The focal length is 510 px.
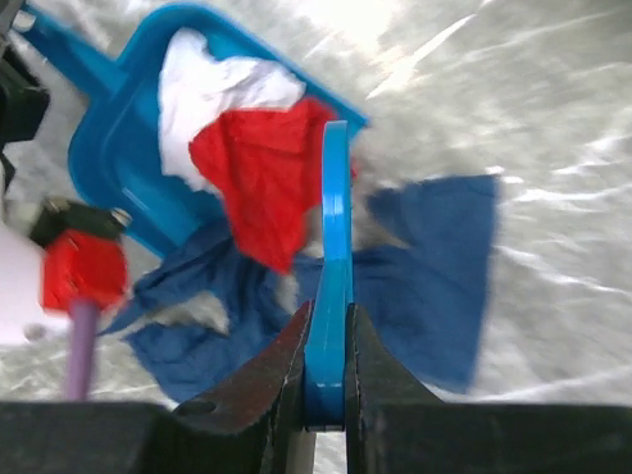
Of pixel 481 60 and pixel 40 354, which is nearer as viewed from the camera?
pixel 481 60

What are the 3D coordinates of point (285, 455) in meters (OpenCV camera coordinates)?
(-0.004, 0.028, 0.064)

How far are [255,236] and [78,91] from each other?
0.427ft

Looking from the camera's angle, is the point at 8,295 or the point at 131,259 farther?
the point at 131,259

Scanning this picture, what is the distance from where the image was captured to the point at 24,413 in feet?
0.112

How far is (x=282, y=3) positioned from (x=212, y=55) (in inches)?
1.75

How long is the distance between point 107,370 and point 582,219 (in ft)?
0.944

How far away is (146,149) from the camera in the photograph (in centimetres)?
27.7

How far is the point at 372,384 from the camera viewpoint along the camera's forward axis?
8.3 cm

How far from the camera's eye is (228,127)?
251 millimetres

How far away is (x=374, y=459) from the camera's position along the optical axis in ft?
0.100

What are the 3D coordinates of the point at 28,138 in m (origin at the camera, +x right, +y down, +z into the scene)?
(-0.099, -0.034, 0.182)

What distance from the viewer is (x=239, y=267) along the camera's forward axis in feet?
0.928

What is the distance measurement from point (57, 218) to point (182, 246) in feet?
0.437

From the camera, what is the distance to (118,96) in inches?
10.22

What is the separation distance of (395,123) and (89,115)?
0.501 ft

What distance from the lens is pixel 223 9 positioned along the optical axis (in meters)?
0.265

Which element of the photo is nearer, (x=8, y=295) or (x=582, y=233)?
(x=8, y=295)

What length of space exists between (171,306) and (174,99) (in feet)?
0.385

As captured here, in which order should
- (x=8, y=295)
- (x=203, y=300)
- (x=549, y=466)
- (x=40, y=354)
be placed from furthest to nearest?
(x=40, y=354) → (x=203, y=300) → (x=8, y=295) → (x=549, y=466)

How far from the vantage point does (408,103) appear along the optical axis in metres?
0.257

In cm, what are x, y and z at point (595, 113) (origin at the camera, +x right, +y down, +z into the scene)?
(13.8, -6.1, 24.1)

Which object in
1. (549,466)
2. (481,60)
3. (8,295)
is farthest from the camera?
(481,60)
